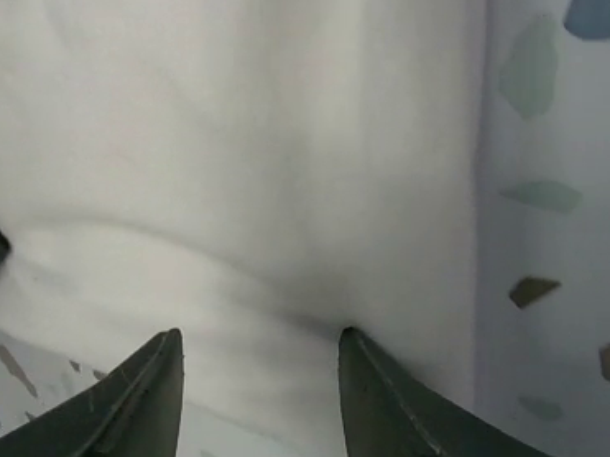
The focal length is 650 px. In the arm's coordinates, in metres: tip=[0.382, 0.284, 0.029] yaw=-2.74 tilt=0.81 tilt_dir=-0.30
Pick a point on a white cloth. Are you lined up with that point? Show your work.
White cloth: pixel (196, 78)
Spot straight below the gripper: (300, 323)
Gap right in the image ≈ -0.030 m
Gap up in the image ≈ 0.057 m
Image right, in the arm's axes = (cos(yaw), sin(yaw)) = (cos(-2.74), sin(-2.74)) = (-0.920, -0.391)
Image up, in the arm's axes = (-sin(yaw), cos(yaw)) = (0.391, -0.920)
Move = gap right · image right + gap up · image up = -0.030 · (-0.920, -0.391) + 0.057 · (0.391, -0.920) = (0.050, -0.041) m
Target = tip + move = (0.382, 0.284) + (0.050, -0.041) = (0.432, 0.243) m
Length of the move = √(0.050² + (-0.041)²) = 0.065 m
Lined up (within 0.02 m)? 0.065 ≥ 0.02, so no
